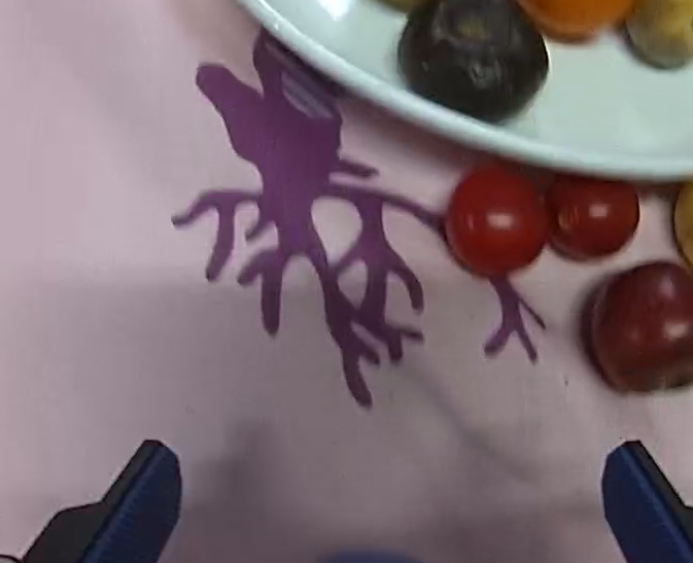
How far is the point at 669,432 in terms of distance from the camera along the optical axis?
0.173m

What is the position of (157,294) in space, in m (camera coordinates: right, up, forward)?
(-0.054, -0.004, 0.175)

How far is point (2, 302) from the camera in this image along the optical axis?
0.557 ft

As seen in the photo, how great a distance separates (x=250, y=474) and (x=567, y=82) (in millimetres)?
163

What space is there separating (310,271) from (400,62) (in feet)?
0.223

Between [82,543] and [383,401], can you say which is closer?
[82,543]

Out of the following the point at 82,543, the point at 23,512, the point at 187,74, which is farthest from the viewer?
the point at 187,74

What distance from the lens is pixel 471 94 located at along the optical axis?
0.171 metres

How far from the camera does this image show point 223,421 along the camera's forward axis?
0.166 meters

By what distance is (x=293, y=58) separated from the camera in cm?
20.5

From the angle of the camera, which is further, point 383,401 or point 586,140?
point 586,140

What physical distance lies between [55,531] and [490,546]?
0.391 feet

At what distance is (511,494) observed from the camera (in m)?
0.165

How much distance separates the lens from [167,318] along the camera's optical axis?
6.83 inches

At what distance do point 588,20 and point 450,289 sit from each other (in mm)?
105

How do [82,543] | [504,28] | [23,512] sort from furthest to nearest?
[504,28]
[23,512]
[82,543]

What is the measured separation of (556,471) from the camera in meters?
0.168

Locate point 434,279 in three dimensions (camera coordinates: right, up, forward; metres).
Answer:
(0.025, 0.001, 0.179)

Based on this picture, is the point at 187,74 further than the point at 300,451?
Yes

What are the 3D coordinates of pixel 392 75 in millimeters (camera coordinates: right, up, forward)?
(14, 65, 191)

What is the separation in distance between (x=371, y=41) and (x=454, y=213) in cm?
7.0

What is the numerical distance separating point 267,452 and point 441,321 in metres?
0.060

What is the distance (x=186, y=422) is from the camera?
0.542ft
